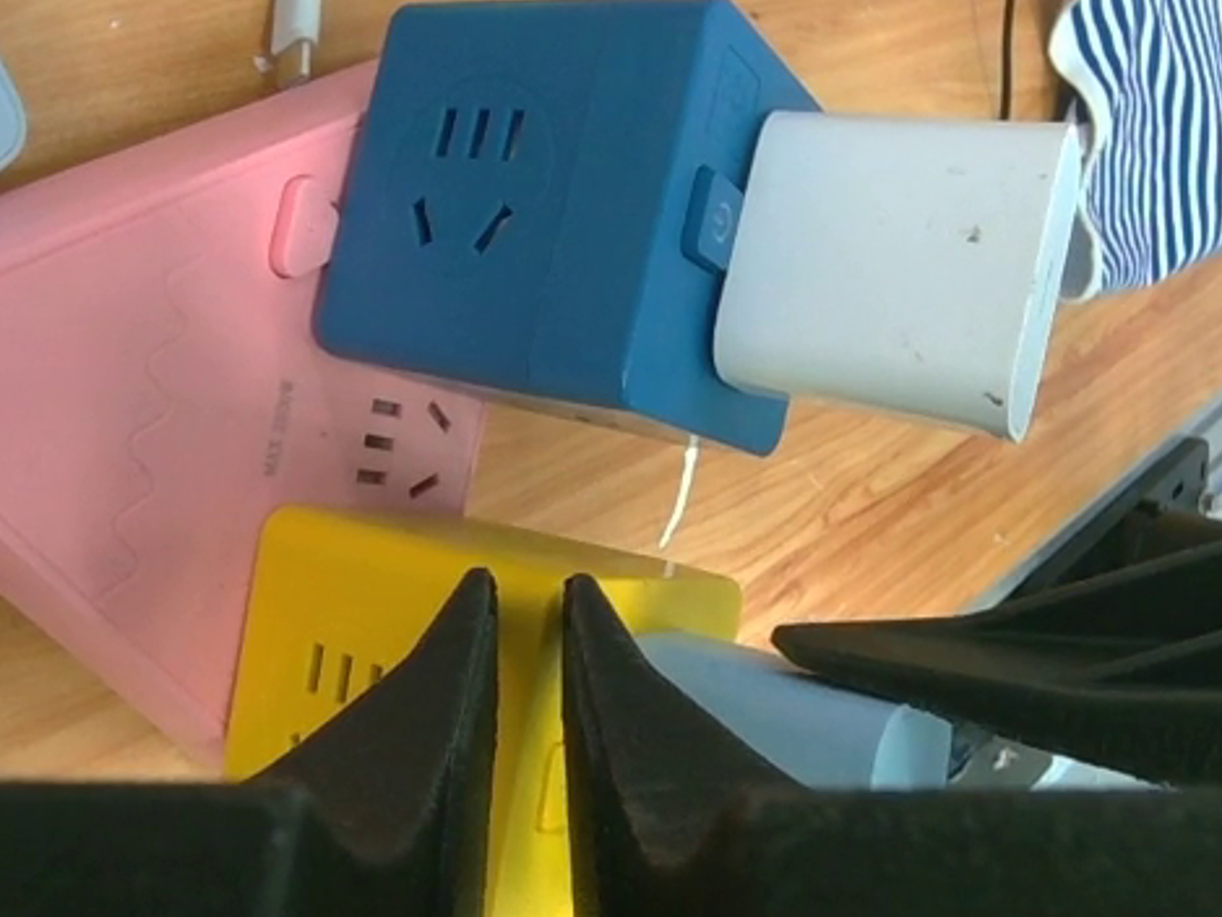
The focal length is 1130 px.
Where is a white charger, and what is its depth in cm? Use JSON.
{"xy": [910, 214], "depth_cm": 15.6}
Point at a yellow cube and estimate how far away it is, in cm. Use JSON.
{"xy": [358, 571], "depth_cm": 17.2}
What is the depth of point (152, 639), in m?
0.169
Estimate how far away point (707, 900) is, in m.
0.041
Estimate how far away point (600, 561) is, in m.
0.173
